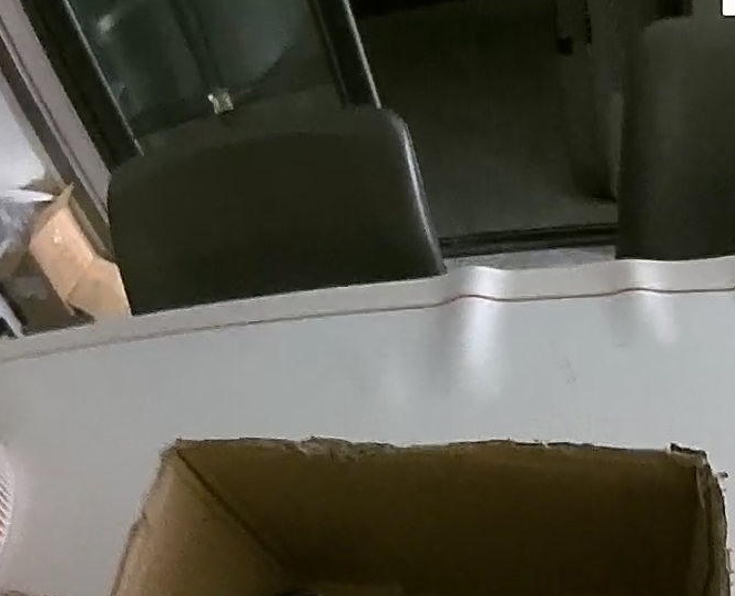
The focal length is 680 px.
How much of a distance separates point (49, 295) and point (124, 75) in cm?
60.6

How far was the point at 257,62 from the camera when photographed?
1515 mm

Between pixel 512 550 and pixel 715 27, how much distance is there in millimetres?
539

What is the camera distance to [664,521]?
239 millimetres

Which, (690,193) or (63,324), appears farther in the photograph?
(63,324)

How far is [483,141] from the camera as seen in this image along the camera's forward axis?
6.801 ft

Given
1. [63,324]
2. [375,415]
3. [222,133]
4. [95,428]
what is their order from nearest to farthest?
[375,415] → [95,428] → [222,133] → [63,324]

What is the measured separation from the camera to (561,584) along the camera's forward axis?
1.003ft

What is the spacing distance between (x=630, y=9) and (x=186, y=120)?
107.1cm

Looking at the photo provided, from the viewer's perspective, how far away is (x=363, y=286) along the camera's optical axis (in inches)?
23.05

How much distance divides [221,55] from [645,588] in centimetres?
150.5

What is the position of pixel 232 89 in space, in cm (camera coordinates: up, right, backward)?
(50.3, -34.1, -157.9)

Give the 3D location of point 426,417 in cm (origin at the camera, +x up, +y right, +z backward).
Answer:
(-8.1, 4.0, -46.0)

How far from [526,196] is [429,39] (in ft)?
4.625

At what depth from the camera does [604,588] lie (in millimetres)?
301

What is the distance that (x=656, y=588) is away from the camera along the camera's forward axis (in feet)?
0.940

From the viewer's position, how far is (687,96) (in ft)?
1.941

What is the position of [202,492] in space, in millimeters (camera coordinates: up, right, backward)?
(-89, -82, -314)

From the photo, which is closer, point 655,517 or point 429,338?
point 655,517

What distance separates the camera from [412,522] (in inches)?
11.37

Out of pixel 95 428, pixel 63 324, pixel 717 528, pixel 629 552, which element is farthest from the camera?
pixel 63 324

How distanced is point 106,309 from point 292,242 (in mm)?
1350

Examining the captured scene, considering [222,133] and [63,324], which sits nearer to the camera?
[222,133]
